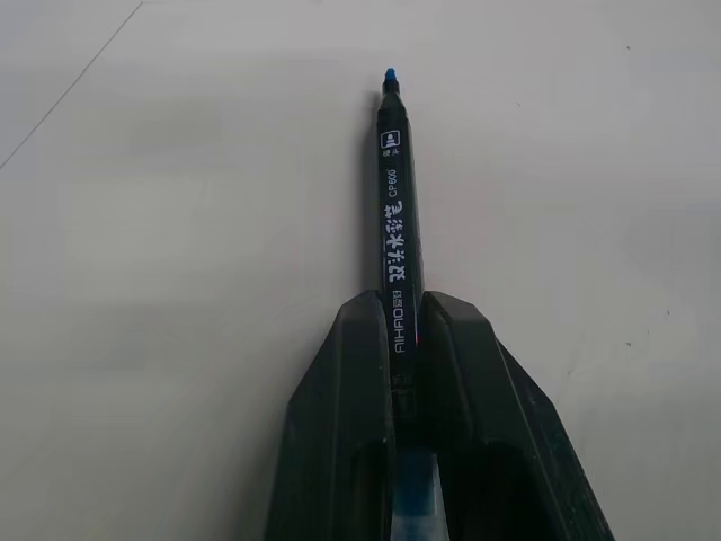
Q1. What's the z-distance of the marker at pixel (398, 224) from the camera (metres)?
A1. 0.100

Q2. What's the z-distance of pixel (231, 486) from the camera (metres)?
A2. 0.081

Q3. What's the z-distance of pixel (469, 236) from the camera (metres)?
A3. 0.102

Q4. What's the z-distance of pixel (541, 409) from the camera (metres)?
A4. 0.064

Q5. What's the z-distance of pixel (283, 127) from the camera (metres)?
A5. 0.120

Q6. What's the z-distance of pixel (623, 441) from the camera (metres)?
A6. 0.083

